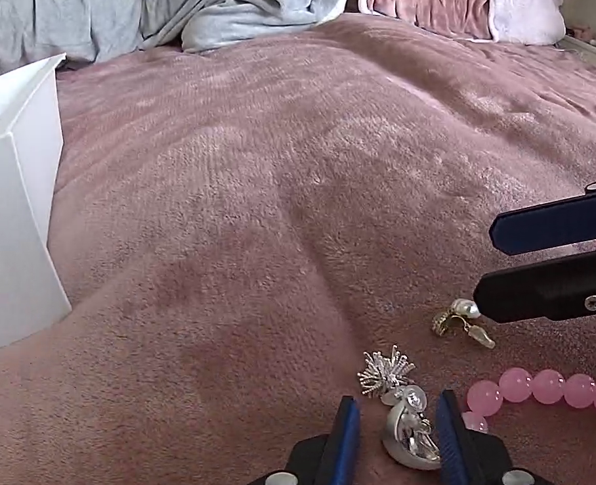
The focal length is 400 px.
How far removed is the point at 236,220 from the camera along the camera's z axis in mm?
208

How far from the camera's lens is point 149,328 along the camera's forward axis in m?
0.158

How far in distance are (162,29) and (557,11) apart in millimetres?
1078

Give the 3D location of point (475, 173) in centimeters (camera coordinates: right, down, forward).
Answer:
(10.2, -4.3, 21.9)

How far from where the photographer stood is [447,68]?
0.373 metres

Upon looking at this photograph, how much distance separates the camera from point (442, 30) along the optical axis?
847 millimetres

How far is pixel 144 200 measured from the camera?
0.770ft

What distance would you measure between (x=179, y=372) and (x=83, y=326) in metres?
0.062

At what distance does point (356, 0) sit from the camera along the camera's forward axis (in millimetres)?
720

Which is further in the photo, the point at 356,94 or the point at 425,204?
the point at 356,94

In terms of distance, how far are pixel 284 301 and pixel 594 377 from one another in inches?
4.88

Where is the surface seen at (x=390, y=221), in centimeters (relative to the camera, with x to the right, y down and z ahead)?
(4.5, -1.0, 19.3)

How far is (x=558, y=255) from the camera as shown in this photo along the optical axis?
0.515 ft

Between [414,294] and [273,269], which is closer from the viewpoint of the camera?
[414,294]

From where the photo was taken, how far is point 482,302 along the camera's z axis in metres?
0.117

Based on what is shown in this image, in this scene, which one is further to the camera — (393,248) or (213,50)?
(213,50)

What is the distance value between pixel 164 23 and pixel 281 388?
0.732 metres

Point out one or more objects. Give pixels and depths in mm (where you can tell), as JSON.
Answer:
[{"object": "pearl heart earring", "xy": [462, 320], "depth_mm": 141}, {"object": "silver brooch", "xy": [405, 429], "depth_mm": 113}, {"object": "pink bead bracelet", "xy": [583, 396]}]
